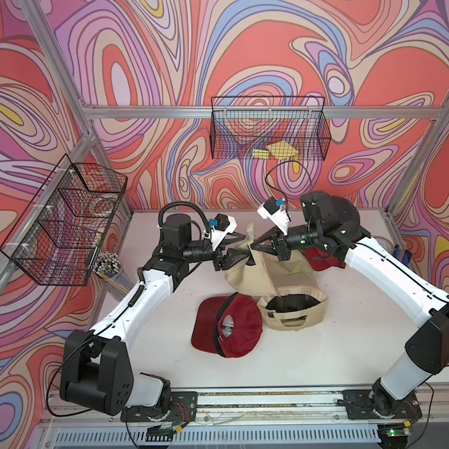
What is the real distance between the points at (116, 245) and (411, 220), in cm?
123.9
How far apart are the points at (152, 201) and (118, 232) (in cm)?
20.1
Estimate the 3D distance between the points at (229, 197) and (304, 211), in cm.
64.3
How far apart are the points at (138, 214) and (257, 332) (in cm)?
77.6
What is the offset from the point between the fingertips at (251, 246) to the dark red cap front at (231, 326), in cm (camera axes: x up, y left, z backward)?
-26.4, 6.2, -17.1
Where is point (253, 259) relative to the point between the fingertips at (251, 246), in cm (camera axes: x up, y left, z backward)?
-3.3, -0.5, -0.7
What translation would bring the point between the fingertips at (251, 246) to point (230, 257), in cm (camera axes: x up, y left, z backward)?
-2.5, 5.2, 4.5
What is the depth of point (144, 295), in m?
0.521
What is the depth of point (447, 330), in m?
0.429
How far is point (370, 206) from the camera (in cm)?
127.4
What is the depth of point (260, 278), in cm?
72.2
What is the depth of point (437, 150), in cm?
97.1
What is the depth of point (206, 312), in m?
0.905
